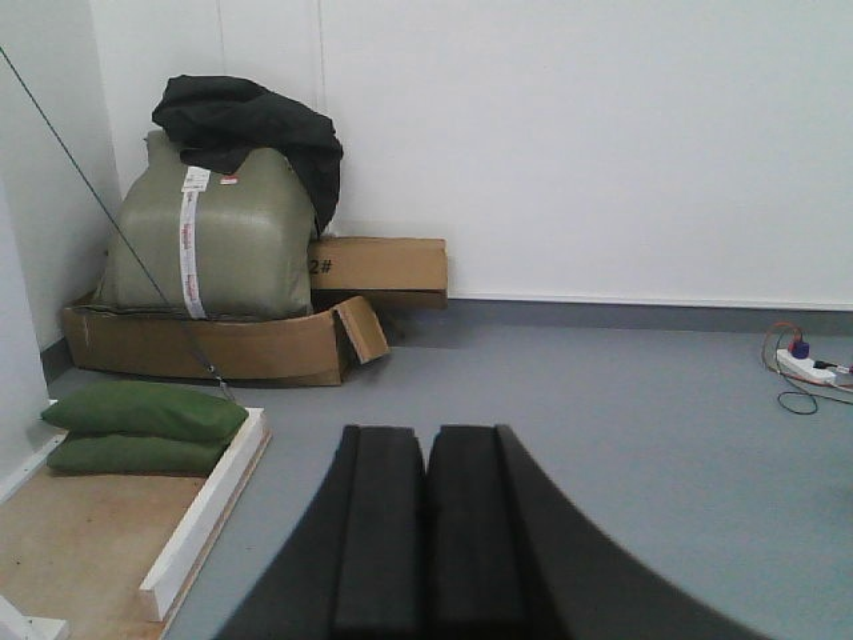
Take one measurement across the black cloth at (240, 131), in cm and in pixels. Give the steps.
True size ≈ 59.2 cm
Endpoints: (165, 93), (339, 182)
Size in the image = √((339 − 165)² + (182 − 93)²) = 195 px
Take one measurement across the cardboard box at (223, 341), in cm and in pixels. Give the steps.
True size ≈ 97.8 cm
Endpoints: (68, 342), (385, 341)
Size in the image = √((385 − 68)² + (342 − 341)²) = 317 px
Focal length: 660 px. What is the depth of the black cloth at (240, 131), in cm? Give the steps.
Depth = focal length × true size ÷ size in the image = 660 × 59.2 ÷ 195 = 200.4 cm
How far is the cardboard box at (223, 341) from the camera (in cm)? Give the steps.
Depth = focal length × true size ÷ size in the image = 660 × 97.8 ÷ 317 = 203.6 cm
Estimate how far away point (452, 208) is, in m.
2.36
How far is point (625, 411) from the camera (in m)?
1.90
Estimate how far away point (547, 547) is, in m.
0.09
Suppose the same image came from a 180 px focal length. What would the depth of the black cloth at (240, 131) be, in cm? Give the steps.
Depth = focal length × true size ÷ size in the image = 180 × 59.2 ÷ 195 = 54.6 cm
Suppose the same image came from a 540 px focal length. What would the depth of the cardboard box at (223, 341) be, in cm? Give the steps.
Depth = focal length × true size ÷ size in the image = 540 × 97.8 ÷ 317 = 166.6 cm
